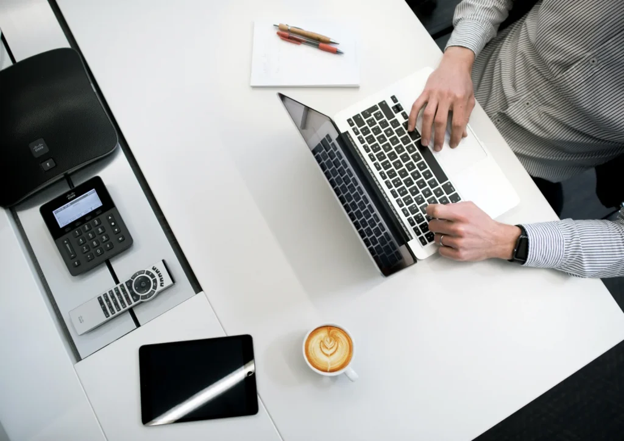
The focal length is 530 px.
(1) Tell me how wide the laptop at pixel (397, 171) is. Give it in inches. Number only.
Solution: 13.3
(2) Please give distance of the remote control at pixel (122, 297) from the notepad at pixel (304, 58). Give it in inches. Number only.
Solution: 23.7
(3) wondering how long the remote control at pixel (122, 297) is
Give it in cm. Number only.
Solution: 20.7
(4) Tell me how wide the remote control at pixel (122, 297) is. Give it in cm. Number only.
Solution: 5.0
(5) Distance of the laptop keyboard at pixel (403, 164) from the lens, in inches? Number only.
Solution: 39.1
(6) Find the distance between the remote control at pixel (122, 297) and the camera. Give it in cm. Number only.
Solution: 100.4
